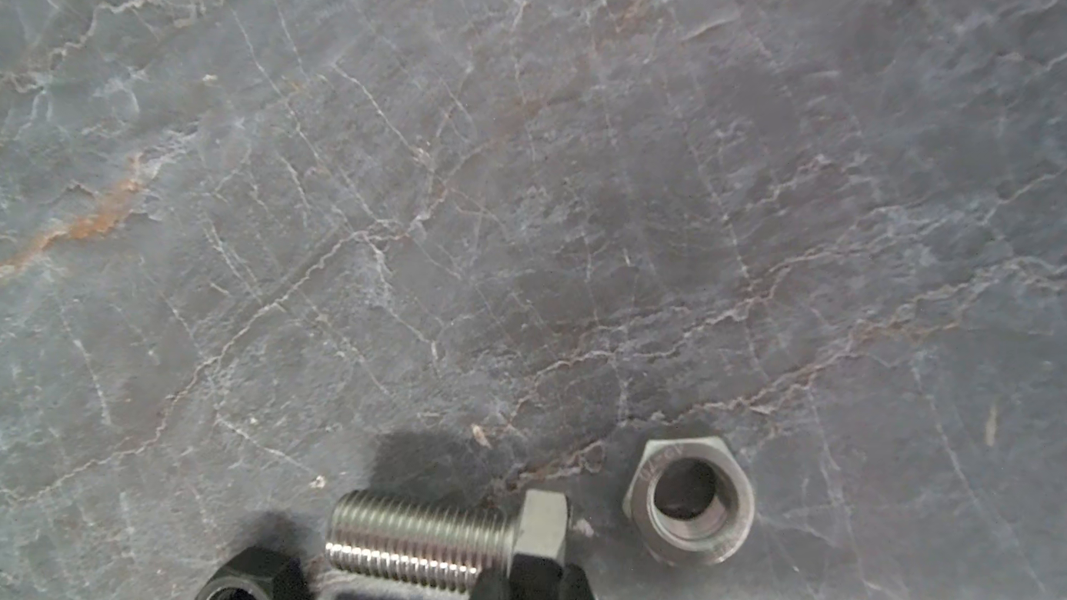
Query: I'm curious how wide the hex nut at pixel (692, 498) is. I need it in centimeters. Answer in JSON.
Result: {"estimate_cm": 2.5}
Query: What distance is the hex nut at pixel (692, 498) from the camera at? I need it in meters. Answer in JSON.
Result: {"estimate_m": 0.112}
